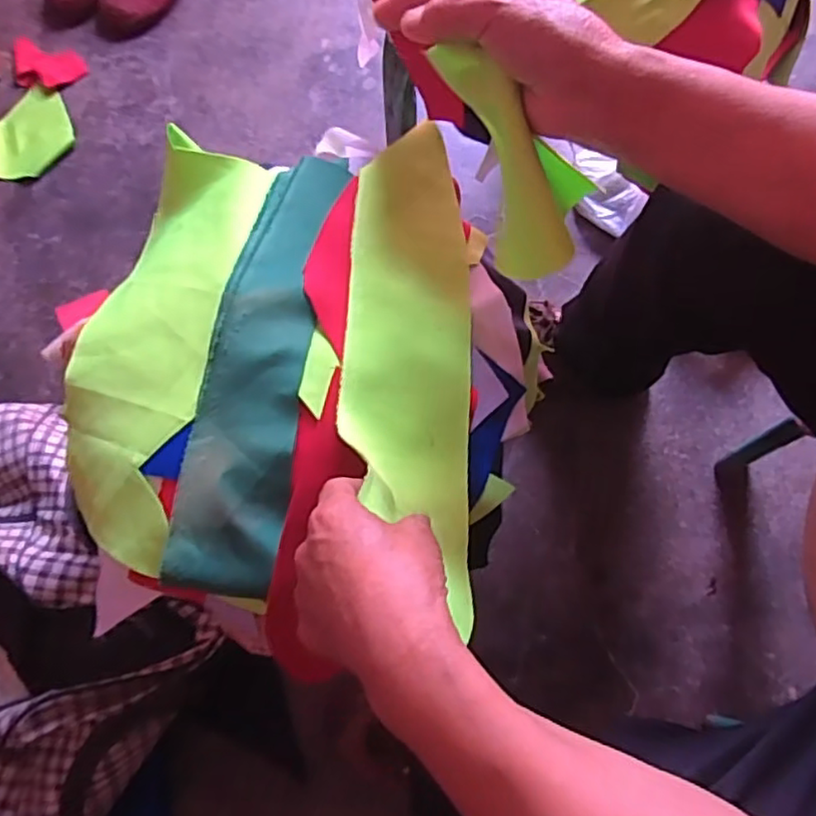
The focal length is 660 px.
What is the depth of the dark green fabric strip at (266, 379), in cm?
45.4
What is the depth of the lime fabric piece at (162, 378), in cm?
47.2
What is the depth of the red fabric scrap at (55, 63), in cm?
91.4
